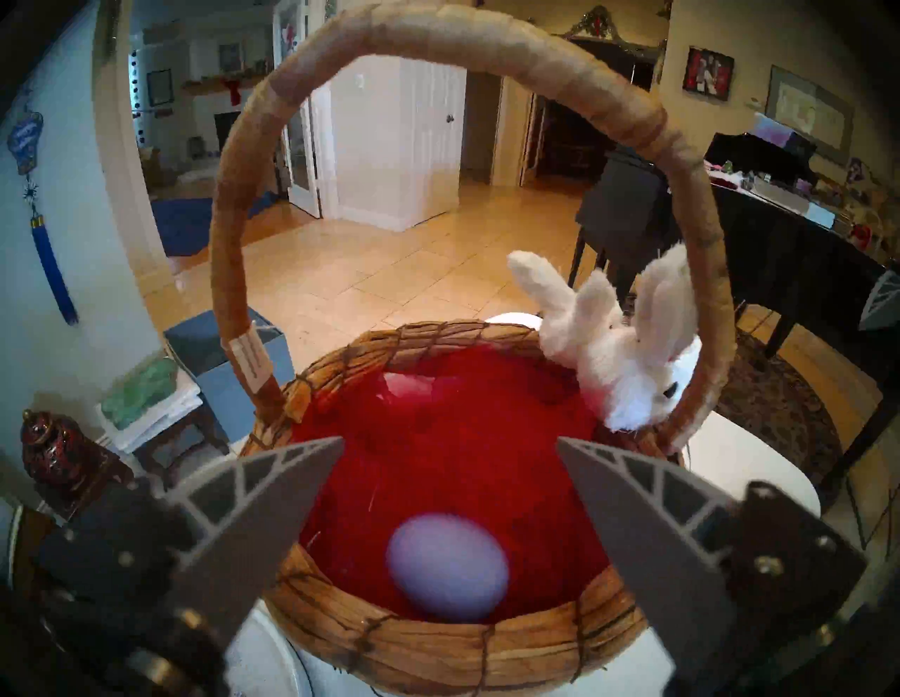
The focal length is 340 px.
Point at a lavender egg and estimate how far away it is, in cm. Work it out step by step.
Position in the image: (448, 568)
Edge pixels: (392, 535), (503, 597)
Apparent span = sqrt((503 - 392)**2 + (597 - 535)**2) = 127 px
True span ~ 4.9 cm
Depth = focal length * true span / apparent span = 340 * 4.9 / 127 = 13.1 cm
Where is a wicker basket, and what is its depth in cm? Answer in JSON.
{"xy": [437, 646], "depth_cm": 10.1}
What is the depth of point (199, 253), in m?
2.497
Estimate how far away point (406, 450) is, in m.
0.208
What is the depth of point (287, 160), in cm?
331.2
